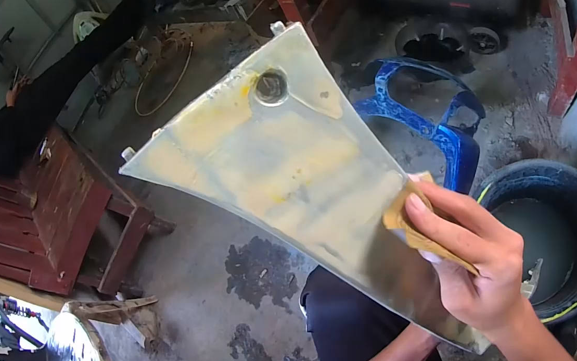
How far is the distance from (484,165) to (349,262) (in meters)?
0.781

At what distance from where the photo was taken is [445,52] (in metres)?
0.917

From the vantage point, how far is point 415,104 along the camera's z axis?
948mm

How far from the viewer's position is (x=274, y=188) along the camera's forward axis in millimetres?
159

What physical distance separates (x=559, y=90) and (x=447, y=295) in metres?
0.735

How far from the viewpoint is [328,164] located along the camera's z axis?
16.4cm

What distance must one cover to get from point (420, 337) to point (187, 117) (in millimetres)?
302

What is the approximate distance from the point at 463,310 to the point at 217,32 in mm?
1685

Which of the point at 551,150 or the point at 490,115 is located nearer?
the point at 551,150

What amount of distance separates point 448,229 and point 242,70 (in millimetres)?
151

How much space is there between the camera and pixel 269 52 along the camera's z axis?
0.140 m

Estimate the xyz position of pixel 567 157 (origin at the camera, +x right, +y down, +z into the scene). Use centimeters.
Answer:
(70.7, -4.0, 59.0)

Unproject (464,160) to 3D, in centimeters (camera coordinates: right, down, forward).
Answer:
(36.3, -3.7, 59.3)

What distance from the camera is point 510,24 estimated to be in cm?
74.9

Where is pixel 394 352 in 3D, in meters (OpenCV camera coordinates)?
(0.107, 0.194, 0.306)

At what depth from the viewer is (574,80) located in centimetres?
50.5

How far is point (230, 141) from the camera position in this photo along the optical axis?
0.486 ft

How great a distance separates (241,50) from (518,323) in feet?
4.843

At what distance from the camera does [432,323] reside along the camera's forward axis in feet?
0.782
